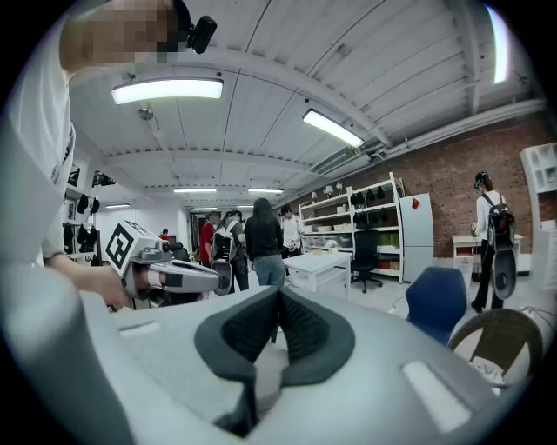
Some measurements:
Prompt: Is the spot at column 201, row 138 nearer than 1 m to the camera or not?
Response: Nope.

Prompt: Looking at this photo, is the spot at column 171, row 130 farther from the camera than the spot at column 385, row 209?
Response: Nope.

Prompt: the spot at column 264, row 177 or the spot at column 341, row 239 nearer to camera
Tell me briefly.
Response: The spot at column 341, row 239 is closer to the camera.

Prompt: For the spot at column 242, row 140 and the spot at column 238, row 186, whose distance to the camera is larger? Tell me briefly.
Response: It would be the spot at column 238, row 186.

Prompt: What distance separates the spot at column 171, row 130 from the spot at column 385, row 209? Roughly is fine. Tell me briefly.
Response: Just about 4.2 m.

